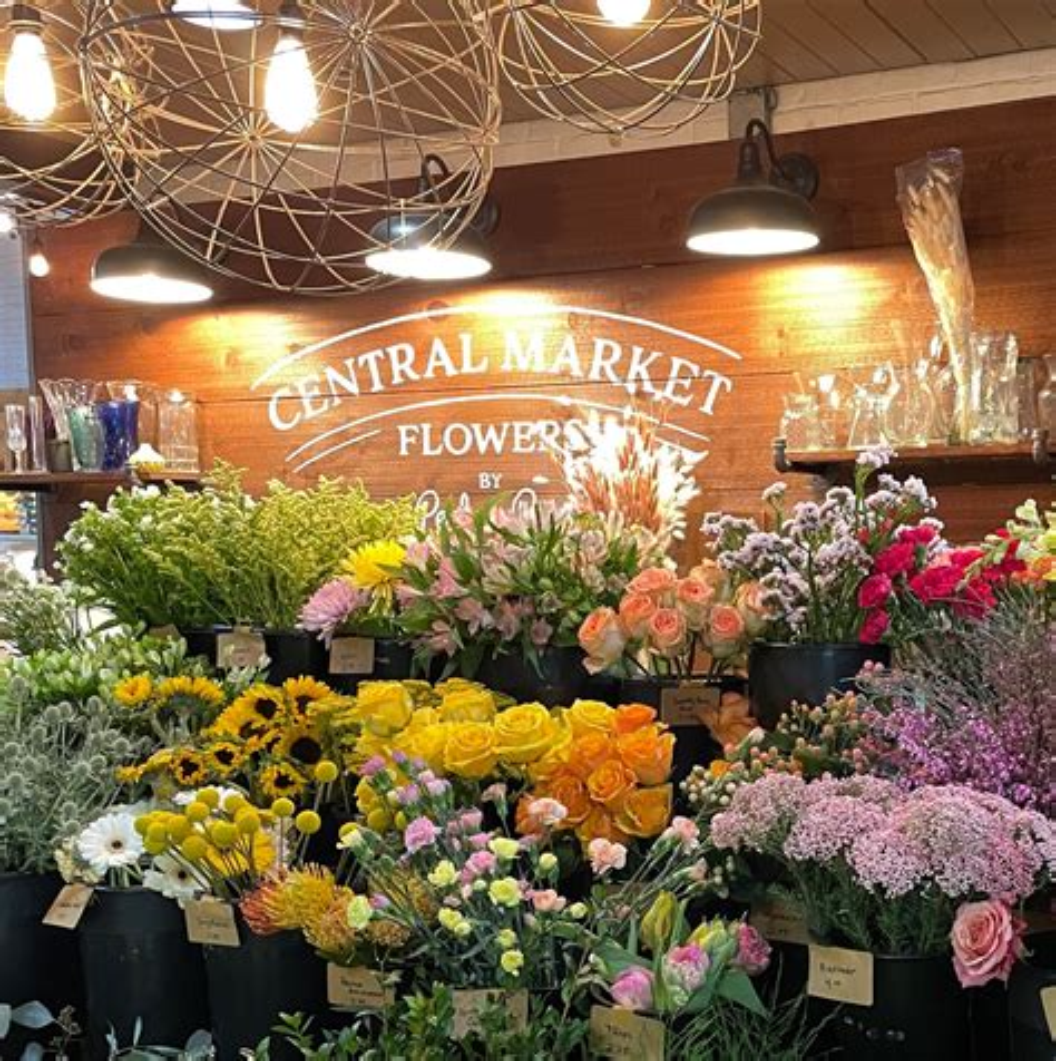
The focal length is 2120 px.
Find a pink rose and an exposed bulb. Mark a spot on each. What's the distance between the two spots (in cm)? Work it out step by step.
Pink rose: at (985, 941), depth ≈ 221.7 cm
Exposed bulb: at (290, 85), depth ≈ 282.7 cm
Difference in the image plane ≈ 129.9 cm
Depth difference = 282.7 − 221.7 = 61.0 cm
Distance = √(difference in the image plane² + depth difference²) = √(129.9² + 61.0²) = 143.5 cm
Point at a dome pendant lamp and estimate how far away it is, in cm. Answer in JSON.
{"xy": [760, 206], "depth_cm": 468.6}
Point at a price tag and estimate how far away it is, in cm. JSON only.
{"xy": [480, 1001], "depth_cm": 231.0}
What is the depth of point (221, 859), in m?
2.588
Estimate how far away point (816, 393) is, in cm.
520.0
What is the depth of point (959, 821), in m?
2.222
